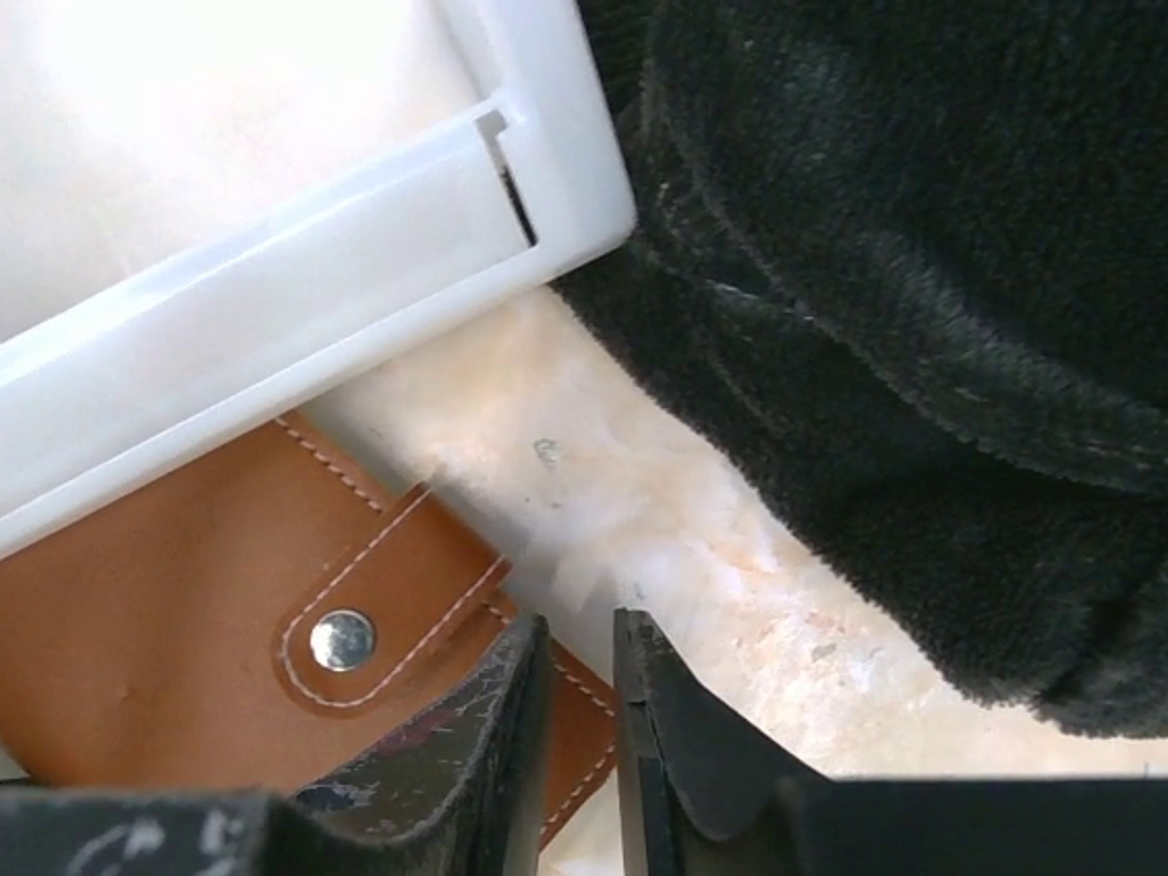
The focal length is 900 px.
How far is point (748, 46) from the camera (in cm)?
10.3
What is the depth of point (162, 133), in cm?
15.9
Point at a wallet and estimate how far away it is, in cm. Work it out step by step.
Pixel: (220, 632)
Edges: (4, 748), (459, 519)
Apparent size = √((459 − 4)² + (748 − 519)²) = 509 px
Actual size ≈ 8.5 cm
Distance = focal length × actual size / apparent size = 900 × 8.5 / 509 = 15.0 cm
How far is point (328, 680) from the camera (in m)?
0.147
